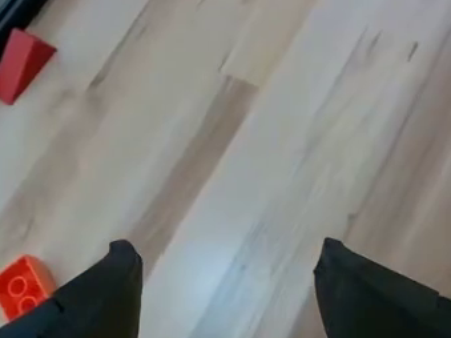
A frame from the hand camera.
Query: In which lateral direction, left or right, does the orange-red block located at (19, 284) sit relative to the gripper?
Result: left
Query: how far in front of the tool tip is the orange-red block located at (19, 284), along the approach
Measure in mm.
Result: 156
